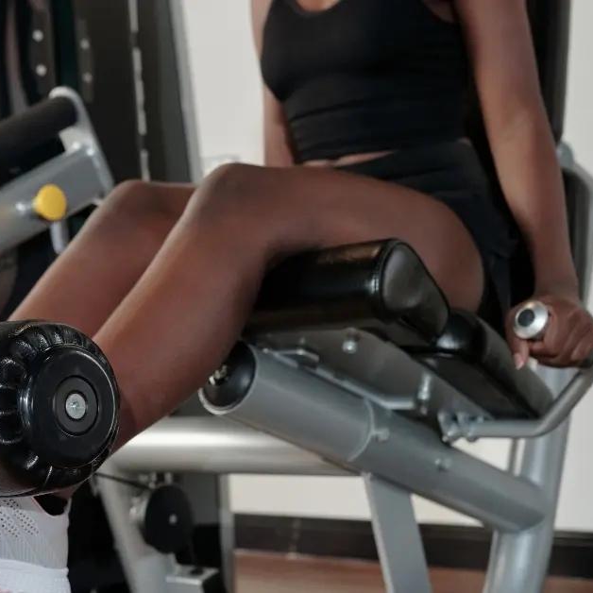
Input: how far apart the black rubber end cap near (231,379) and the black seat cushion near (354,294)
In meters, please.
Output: 0.28 m
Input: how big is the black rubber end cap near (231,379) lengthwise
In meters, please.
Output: 0.09 m
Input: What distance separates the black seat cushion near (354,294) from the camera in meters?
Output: 1.62 m
